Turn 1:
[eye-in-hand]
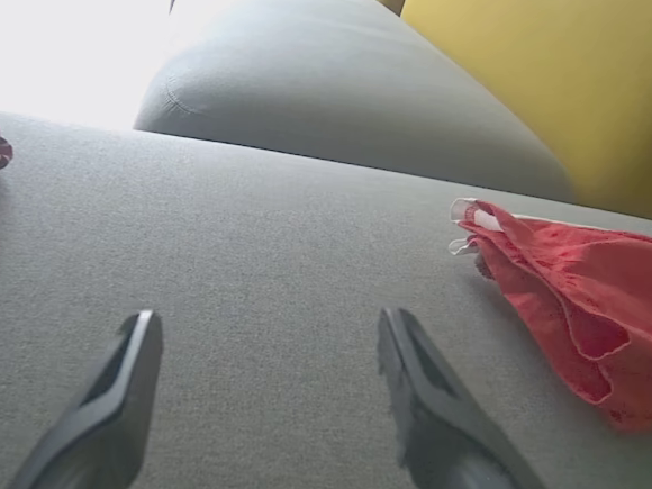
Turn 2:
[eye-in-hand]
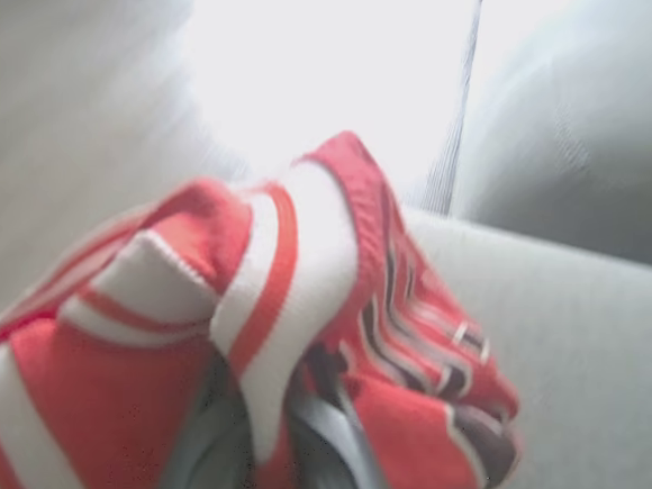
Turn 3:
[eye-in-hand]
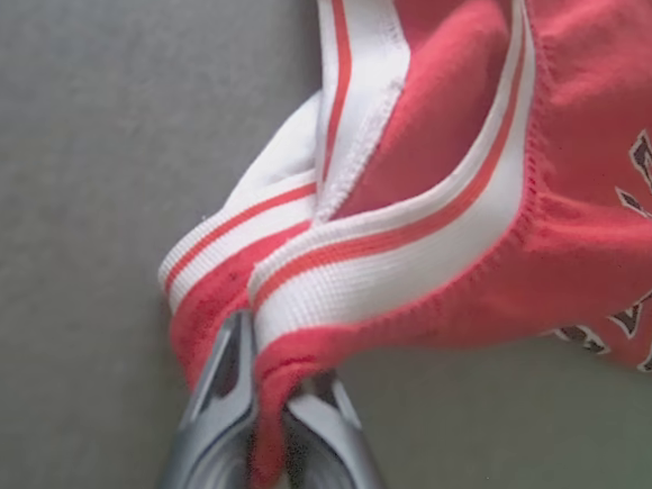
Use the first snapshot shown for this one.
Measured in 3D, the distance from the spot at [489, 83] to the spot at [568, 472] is 0.854 metres.
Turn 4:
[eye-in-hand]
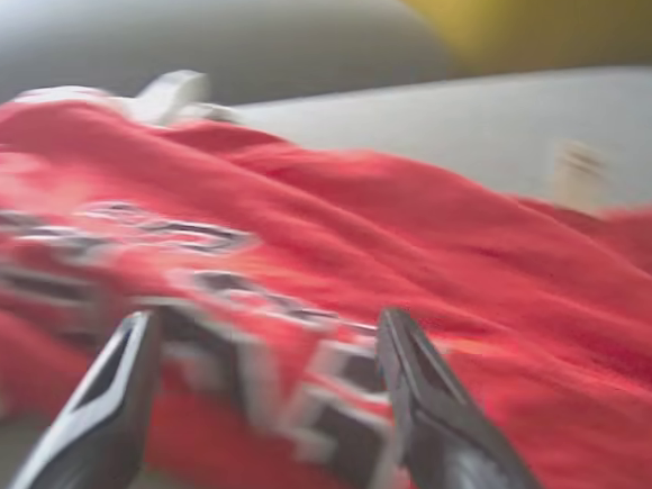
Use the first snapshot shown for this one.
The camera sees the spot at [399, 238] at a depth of 0.365 metres.
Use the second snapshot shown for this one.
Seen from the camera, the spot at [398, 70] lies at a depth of 1.173 metres.
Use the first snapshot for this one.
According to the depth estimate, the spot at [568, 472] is 0.248 metres from the camera.
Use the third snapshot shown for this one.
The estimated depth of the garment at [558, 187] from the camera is 0.175 metres.
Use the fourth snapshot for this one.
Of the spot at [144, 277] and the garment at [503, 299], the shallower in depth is the spot at [144, 277].
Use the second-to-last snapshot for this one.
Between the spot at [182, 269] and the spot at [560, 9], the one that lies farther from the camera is the spot at [560, 9].
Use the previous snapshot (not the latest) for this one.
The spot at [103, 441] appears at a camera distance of 0.119 metres.
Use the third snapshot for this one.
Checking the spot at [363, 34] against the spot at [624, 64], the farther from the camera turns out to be the spot at [624, 64].
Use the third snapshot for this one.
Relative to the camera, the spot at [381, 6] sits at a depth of 0.171 metres.
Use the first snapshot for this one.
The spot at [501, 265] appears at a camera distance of 0.309 metres.
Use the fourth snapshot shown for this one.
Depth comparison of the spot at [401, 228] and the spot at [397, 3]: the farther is the spot at [397, 3].
